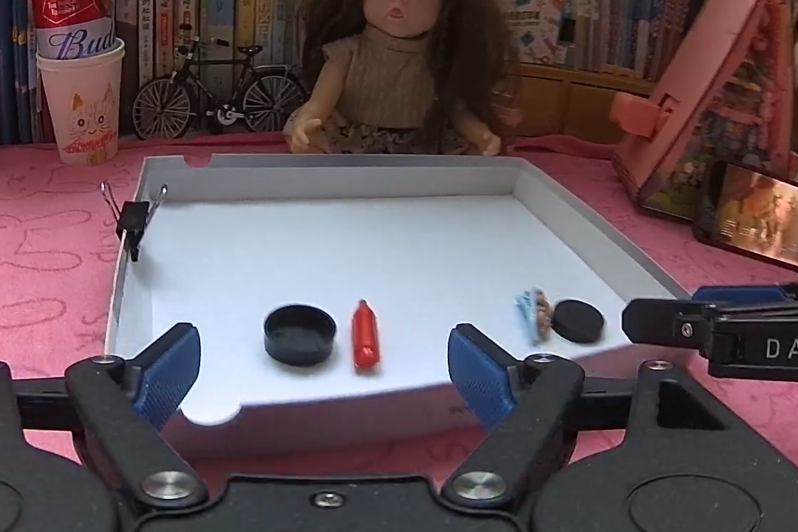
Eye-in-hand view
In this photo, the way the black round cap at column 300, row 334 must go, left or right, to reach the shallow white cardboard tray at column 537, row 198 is right.
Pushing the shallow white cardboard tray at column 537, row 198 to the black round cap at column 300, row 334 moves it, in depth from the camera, closer
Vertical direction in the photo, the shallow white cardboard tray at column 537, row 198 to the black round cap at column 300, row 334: down.
